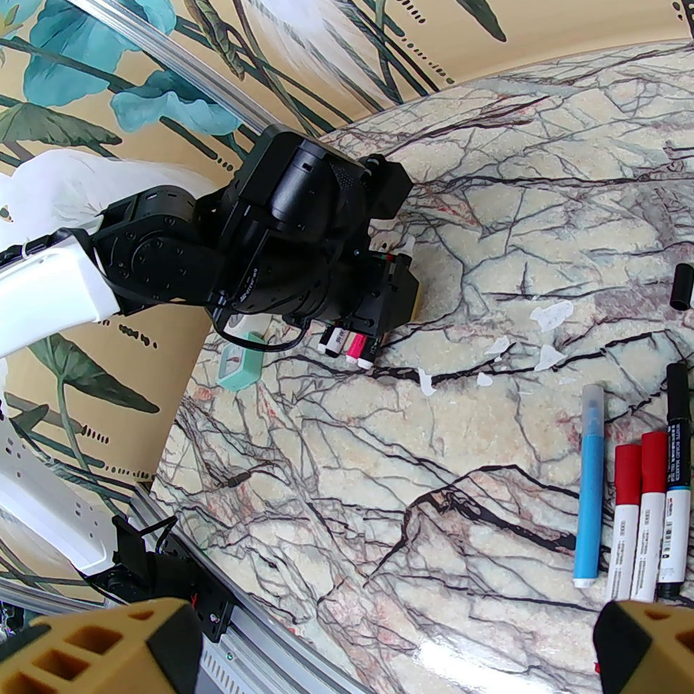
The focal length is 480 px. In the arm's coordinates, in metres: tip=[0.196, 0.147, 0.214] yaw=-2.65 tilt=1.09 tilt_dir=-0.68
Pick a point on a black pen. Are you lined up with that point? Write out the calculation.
Black pen: pixel (675, 538)
Where the gripper would land if lowered vertically: (622, 576)
Offset right in the image ~ 0.038 m
Offset up in the image ~ 0.017 m
Image right, in the arm's axes = (cos(yaw), sin(yaw)) = (cos(-2.65), sin(-2.65)) = (-0.882, -0.472)
Image up, in the arm's axes = (-sin(yaw), cos(yaw)) = (0.472, -0.882)
Move = offset right * image right + offset up * image up = 0.038 * (-0.882, -0.472) + 0.017 * (0.472, -0.882) = (-0.025, -0.033) m
Target = tip + move = (0.196, 0.147) + (-0.025, -0.033) = (0.171, 0.114) m
Length of the move = sqrt((-0.025)**2 + (-0.033)**2) = 0.041 m
Lined up (within 0.02 m)? 0.041 >= 0.02, so no
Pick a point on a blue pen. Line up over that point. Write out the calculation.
Blue pen: pixel (593, 395)
Where the gripper would land if lowered vertically: (622, 576)
Offset right in the image ~ -0.004 m
Offset up in the image ~ 0.124 m
Image right, in the arm's axes = (cos(yaw), sin(yaw)) = (cos(-2.65), sin(-2.65)) = (-0.882, -0.472)
Image up, in the arm's axes = (-sin(yaw), cos(yaw)) = (0.472, -0.882)
Move = offset right * image right + offset up * image up = -0.004 * (-0.882, -0.472) + 0.124 * (0.472, -0.882) = (0.062, -0.107) m
Target = tip + move = (0.196, 0.147) + (0.062, -0.107) = (0.258, 0.040) m
Length of the move = sqrt(0.062**2 + (-0.107)**2) = 0.124 m
Lined up to begin with (within 0.02 m)? 0.124 >= 0.02, so no
